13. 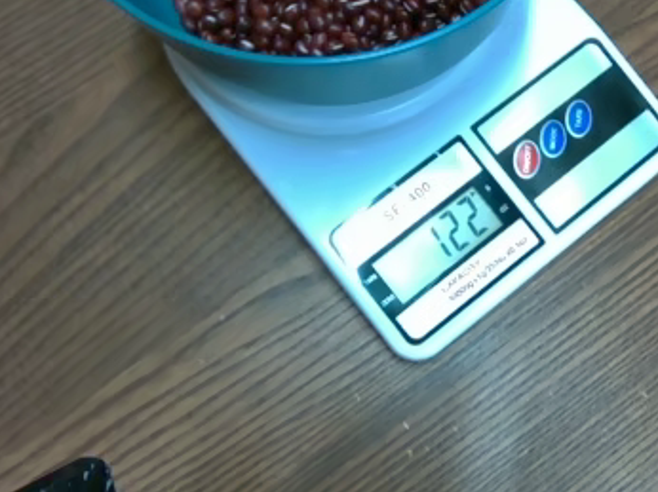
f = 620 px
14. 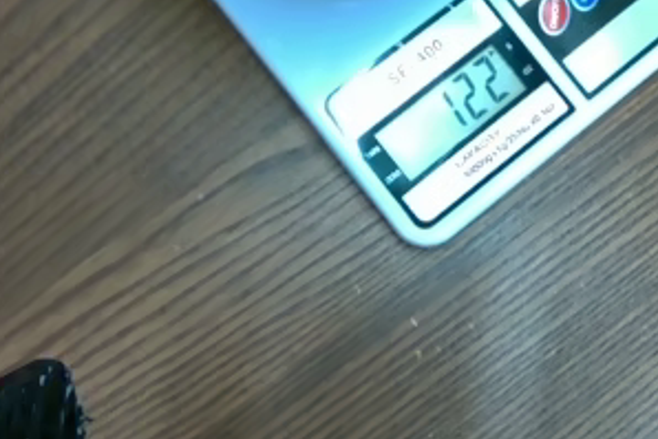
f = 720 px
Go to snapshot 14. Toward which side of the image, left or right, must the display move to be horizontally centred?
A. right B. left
B
